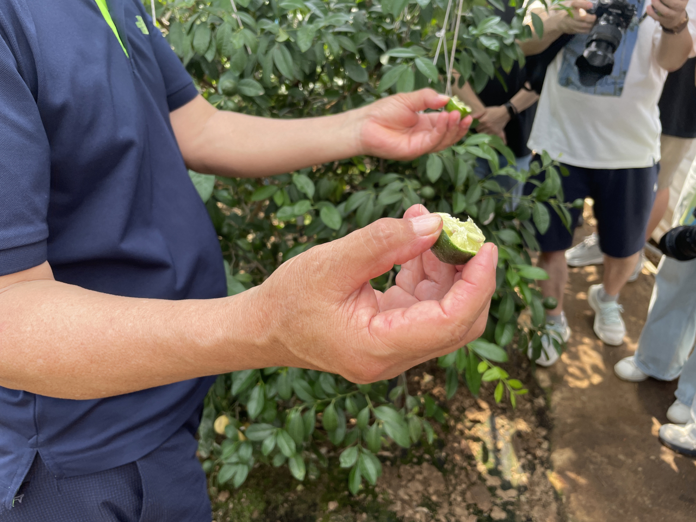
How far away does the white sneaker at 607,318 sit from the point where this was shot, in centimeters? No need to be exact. 236 centimeters
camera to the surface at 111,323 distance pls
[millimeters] 772 millimeters
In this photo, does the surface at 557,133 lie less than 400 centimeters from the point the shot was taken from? yep
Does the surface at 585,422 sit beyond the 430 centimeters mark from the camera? nope
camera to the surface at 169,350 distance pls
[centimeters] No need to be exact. 79 centimeters
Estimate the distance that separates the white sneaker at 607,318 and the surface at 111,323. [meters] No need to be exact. 2.09 meters
